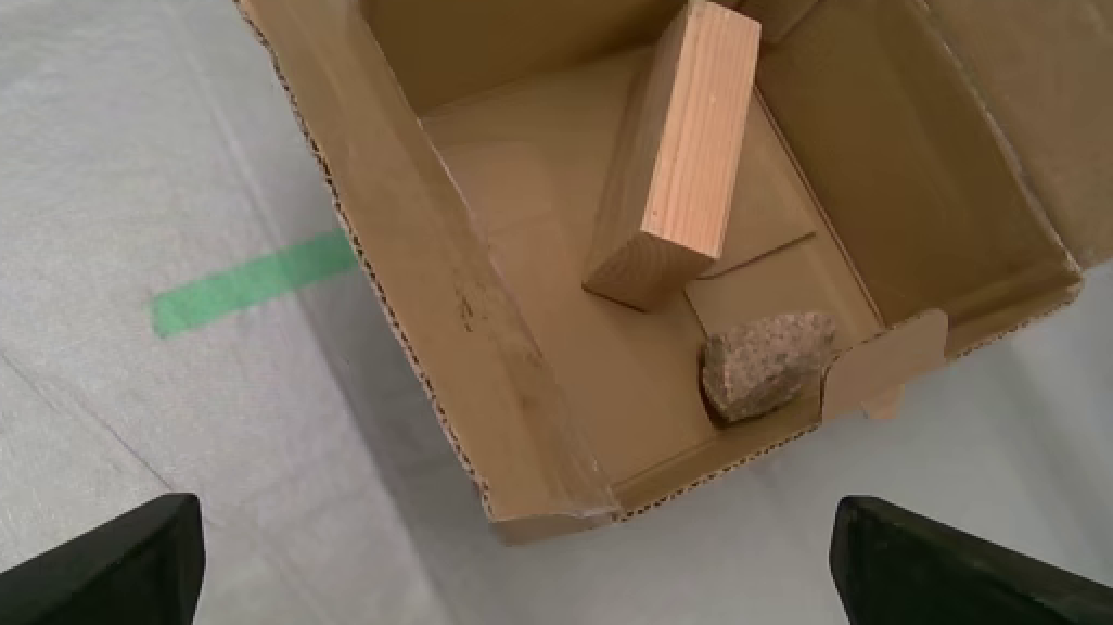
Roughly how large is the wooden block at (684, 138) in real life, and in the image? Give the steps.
Actual size ≈ 13.8 cm
Opposite edges: (639, 306), (720, 7)
Size in the image = √((720 - 639)² + (306 - 7)²) = 310 px
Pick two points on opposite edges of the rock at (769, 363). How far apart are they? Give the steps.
Actual size ≈ 6.5 cm
Opposite edges: (704, 385), (832, 342)
Size in the image = √((832 - 704)² + (385 - 342)²) = 135 px
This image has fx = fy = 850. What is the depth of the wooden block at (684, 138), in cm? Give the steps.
Distance = focal length × actual size / size in the image = 850 × 13.8 / 310 = 37.8 cm
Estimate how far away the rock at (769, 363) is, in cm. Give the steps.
Distance = focal length × actual size / size in the image = 850 × 6.5 / 135 = 40.9 cm
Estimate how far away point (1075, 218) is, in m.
0.33
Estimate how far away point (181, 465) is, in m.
0.34
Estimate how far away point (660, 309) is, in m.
0.41
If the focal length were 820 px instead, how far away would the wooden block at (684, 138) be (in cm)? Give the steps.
Distance = focal length × actual size / size in the image = 820 × 13.8 / 310 = 36.5 cm
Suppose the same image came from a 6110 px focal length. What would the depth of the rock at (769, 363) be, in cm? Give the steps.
Distance = focal length × actual size / size in the image = 6110 × 6.5 / 135 = 294.2 cm
